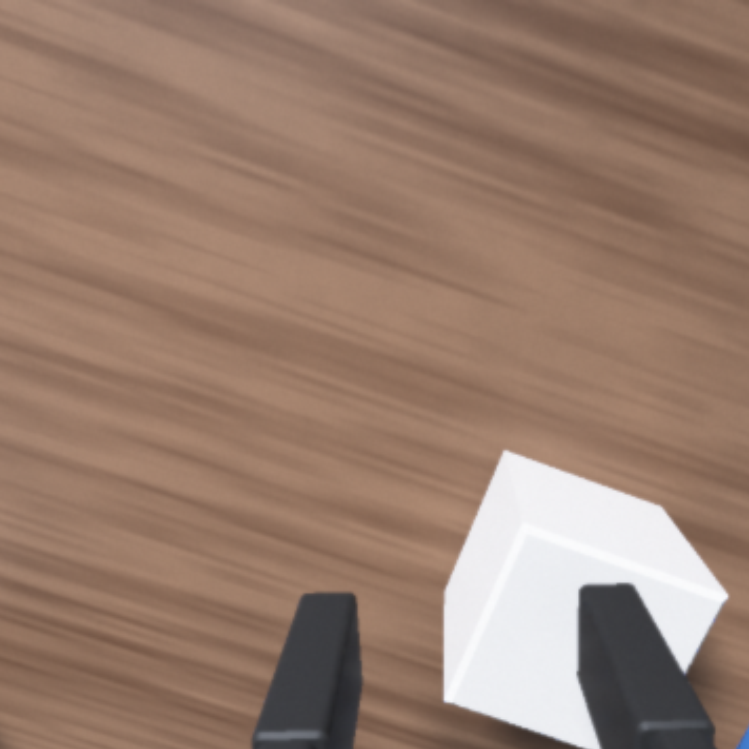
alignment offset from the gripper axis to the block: Right by 0.4 inches, up by 0.1 inches.
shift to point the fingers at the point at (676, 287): Right by 1.7 inches, up by 1.9 inches.
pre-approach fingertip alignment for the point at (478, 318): Right by 0.2 inches, up by 1.7 inches.
